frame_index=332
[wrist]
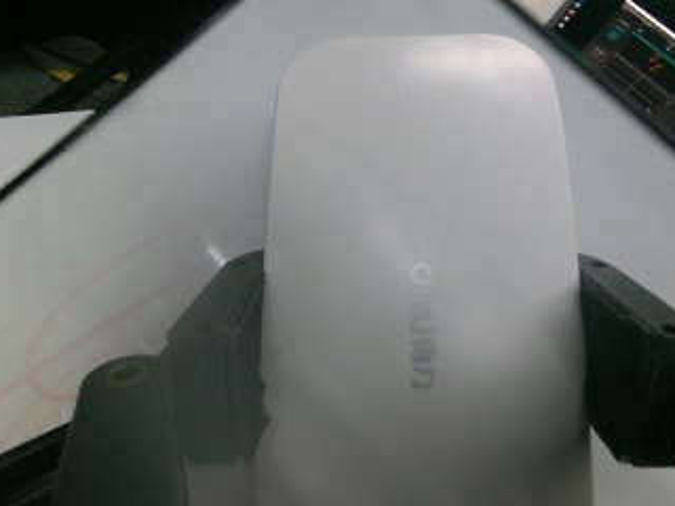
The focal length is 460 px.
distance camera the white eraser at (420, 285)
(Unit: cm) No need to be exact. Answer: approx. 8 cm
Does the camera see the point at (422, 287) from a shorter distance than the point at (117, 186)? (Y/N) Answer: Y
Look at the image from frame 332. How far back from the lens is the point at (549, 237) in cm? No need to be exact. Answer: approx. 8 cm
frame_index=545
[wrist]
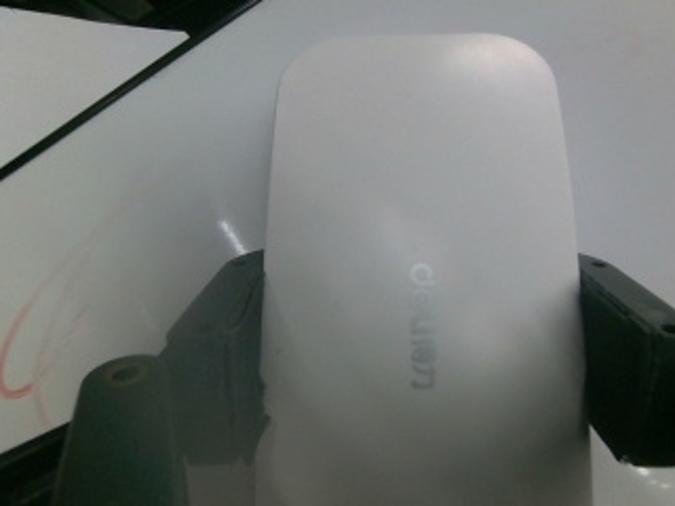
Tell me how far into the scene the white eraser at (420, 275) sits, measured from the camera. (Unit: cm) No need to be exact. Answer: approx. 8 cm
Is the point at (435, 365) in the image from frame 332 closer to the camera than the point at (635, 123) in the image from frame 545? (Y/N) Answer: Y
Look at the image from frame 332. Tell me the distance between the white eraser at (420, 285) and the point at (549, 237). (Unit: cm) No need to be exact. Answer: approx. 3 cm
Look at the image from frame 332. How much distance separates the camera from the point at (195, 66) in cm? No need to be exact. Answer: approx. 14 cm
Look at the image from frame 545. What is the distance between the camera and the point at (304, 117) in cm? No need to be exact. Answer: approx. 10 cm
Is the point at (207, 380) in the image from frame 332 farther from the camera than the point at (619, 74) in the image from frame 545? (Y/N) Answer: N
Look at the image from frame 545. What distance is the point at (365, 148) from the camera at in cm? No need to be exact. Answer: approx. 9 cm
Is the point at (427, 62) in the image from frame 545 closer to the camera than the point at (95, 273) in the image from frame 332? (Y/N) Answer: Y
